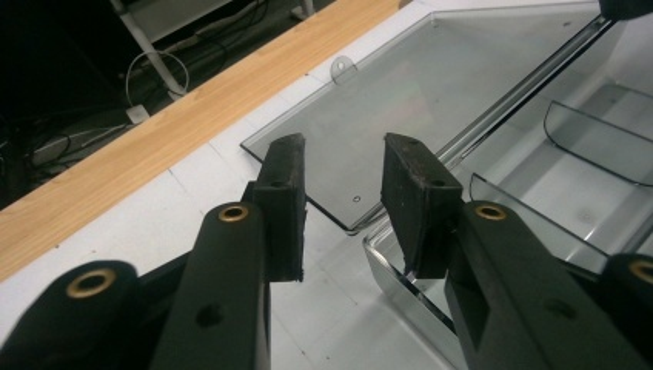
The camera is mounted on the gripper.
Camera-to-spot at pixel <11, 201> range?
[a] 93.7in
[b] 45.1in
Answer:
b
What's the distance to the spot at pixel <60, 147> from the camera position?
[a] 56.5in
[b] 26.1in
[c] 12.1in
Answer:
a
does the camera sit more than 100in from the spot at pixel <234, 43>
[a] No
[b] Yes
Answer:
a
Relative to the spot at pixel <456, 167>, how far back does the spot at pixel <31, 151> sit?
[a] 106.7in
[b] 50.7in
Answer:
b
